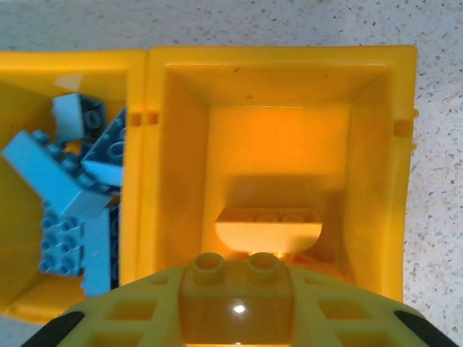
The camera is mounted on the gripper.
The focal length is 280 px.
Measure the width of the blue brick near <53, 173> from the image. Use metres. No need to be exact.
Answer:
~0.03 m
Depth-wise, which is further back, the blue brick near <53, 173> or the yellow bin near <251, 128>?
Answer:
the yellow bin
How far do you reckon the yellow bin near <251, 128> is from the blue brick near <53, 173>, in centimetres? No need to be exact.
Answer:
~13 cm
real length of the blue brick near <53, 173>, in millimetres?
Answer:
~70 mm
